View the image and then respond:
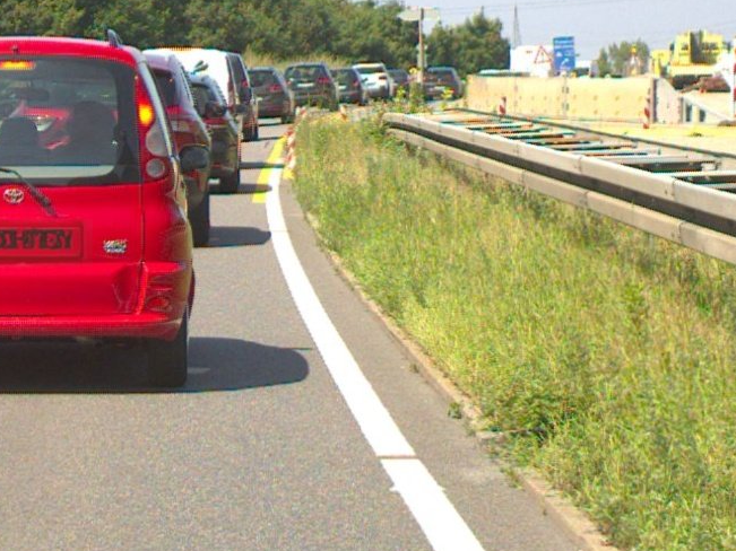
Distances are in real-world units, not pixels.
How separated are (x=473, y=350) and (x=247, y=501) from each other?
498 cm

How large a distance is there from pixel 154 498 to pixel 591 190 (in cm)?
973

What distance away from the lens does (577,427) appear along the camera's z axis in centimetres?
1568

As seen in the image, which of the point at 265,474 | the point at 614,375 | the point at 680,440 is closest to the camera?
the point at 680,440

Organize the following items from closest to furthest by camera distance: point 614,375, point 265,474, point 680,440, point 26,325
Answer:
point 680,440, point 265,474, point 614,375, point 26,325

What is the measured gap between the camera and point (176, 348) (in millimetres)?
18071

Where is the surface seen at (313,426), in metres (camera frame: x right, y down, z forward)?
(-0.23, 0.64, 16.50)

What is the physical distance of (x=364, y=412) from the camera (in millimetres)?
17341

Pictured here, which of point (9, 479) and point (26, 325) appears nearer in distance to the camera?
point (9, 479)

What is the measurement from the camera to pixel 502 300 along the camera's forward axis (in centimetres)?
1941

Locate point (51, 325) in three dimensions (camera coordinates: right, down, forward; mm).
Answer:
(-1443, 231, 17666)

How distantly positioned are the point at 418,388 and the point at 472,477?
382 centimetres

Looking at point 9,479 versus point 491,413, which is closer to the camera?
point 9,479

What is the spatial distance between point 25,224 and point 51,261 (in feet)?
0.67

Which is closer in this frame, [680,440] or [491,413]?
[680,440]

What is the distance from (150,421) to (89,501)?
10.5 feet

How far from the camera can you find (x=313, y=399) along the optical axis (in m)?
17.9

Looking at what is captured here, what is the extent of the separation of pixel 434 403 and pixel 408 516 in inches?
173

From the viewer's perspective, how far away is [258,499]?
13.8 m

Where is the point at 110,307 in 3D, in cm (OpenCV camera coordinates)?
(-118, 15, 1770)

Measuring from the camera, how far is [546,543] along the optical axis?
12.6 m

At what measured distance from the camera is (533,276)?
21443 mm

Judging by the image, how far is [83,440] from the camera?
623 inches
